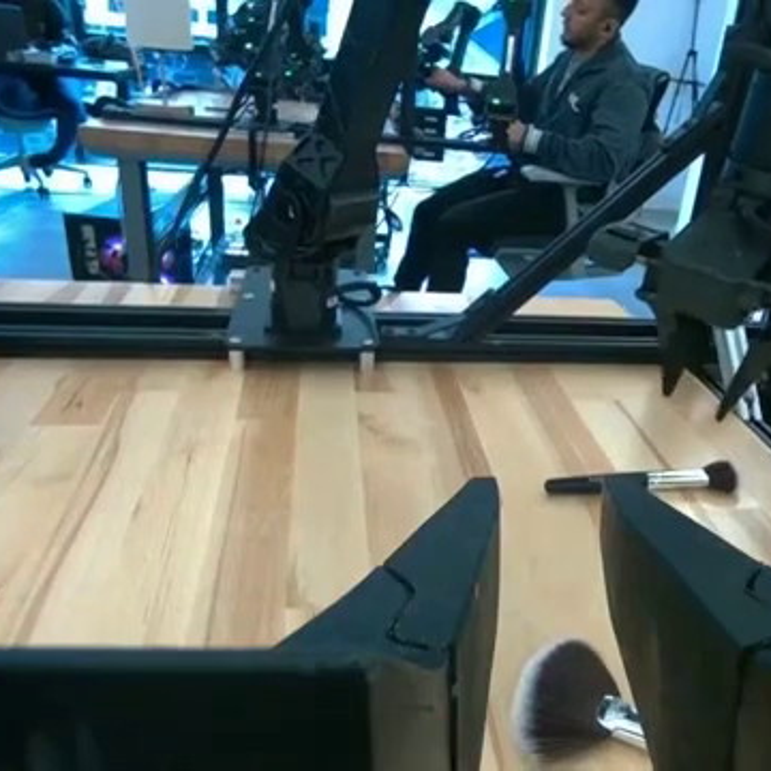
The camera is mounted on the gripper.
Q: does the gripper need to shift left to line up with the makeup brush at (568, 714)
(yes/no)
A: No.
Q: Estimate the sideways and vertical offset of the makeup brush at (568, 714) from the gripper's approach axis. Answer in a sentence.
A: Aligning the claw with the makeup brush at (568, 714) in the end effector's frame takes 0.023m right and 0.176m down.
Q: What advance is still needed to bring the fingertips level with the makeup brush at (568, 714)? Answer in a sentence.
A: The approach-axis offset between the TCP and the makeup brush at (568, 714) is 0.136m.
